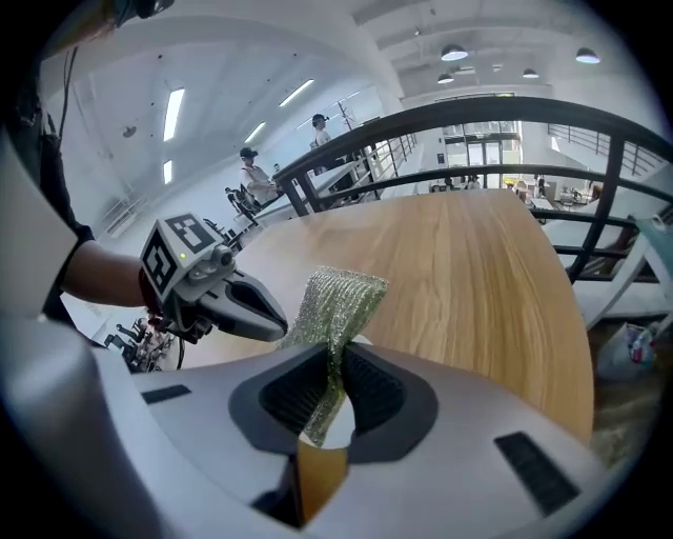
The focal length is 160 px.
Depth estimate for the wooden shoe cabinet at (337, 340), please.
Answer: wooden shoe cabinet not visible
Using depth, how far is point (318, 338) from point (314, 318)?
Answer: 15 mm
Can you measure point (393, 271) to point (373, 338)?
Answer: 141 mm
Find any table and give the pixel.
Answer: (452, 274)
